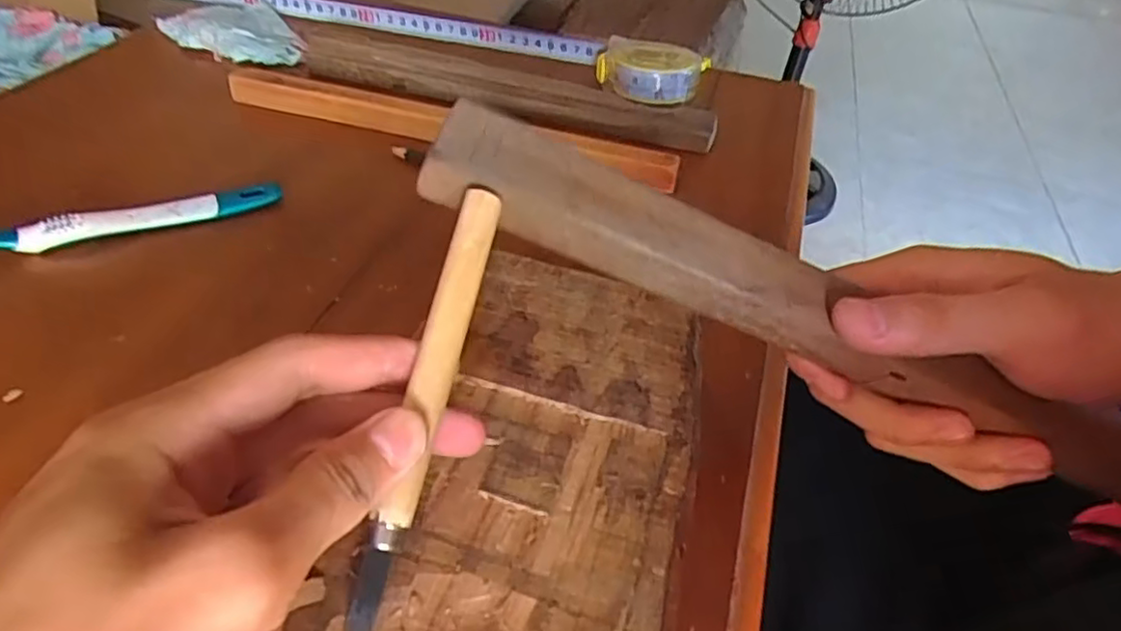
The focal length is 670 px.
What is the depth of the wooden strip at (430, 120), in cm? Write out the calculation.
Edge pixels: (227, 81), (677, 174)
Real span ≈ 28.6 cm
Span in pixels = √((677 - 227)² + (174 - 81)²) = 460 px
Depth = focal length × real span / span in pixels = 670 × 28.6 / 460 = 41.7 cm
